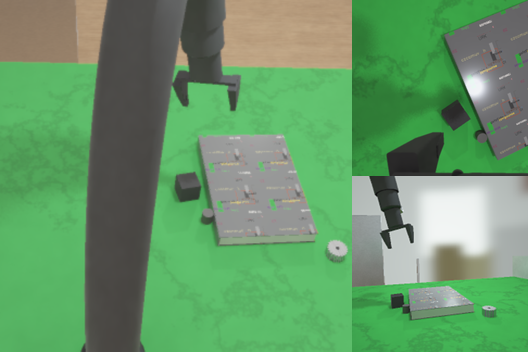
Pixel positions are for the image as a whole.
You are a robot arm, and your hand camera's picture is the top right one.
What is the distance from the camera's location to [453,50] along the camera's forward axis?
0.913 ft

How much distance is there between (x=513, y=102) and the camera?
0.924ft

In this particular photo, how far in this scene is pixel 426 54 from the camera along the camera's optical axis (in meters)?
0.30

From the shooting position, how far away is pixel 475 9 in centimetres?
29.5

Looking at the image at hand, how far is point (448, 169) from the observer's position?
1.038 ft

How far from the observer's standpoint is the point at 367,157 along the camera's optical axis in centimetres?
31.7

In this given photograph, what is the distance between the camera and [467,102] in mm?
307

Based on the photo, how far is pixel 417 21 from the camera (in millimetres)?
299

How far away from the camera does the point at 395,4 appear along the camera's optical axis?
11.76 inches

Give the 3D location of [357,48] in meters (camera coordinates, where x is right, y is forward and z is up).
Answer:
(-0.127, 0.305, 0.060)
